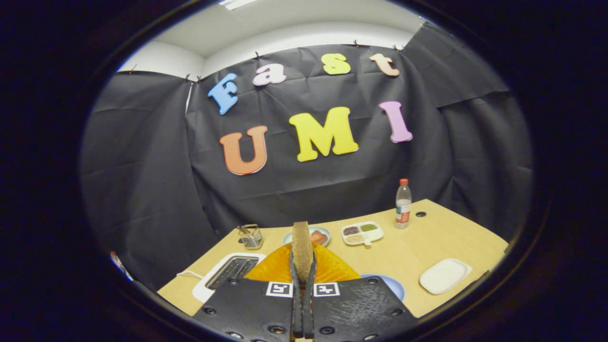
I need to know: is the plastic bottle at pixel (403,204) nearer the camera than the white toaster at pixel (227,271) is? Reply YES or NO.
NO
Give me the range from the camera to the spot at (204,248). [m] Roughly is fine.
The distance between the lens and the spot at (204,248) is 0.70m.
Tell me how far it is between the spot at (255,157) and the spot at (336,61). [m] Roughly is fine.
distance from the spot at (255,157) to the spot at (336,61) is roughly 0.97m
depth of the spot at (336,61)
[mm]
In camera coordinates, the spot at (336,61) has a depth of 784mm.
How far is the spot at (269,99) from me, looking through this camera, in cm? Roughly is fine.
The range from the camera to the spot at (269,99) is 85cm.
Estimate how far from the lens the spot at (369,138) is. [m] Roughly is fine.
The spot at (369,138) has a depth from the camera of 0.84m.
